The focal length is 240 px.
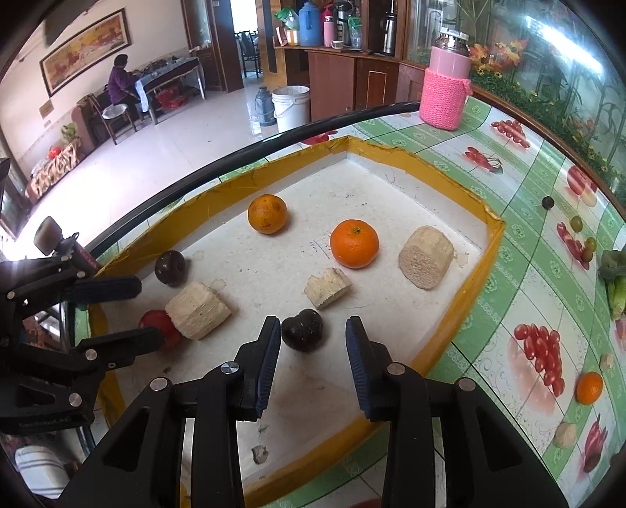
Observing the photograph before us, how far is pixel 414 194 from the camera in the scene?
0.694 ft

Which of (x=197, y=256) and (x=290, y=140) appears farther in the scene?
(x=290, y=140)

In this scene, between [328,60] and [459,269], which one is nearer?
[459,269]

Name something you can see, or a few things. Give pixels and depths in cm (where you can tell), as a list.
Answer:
- shallow tray (485, 250)
- dark purple fruit (303, 330): 13.5 cm
- red fruit (157, 321): 12.9 cm

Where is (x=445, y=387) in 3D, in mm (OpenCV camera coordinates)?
(48, 45, 67)

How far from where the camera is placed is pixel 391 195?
22.1 centimetres

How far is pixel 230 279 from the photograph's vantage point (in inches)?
6.92

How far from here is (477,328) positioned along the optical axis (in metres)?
0.145

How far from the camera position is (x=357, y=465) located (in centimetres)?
10.2

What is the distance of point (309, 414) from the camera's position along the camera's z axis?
0.395 feet

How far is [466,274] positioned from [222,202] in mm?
214

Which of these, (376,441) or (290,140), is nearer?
(376,441)

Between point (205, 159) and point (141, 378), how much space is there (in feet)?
6.308

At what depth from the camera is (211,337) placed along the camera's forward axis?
151 millimetres

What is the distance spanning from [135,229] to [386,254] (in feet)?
0.849

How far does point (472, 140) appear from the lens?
1.018 ft

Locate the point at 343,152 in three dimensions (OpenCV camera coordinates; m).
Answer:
(0.036, -0.120, 0.247)

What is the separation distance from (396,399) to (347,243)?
112 millimetres
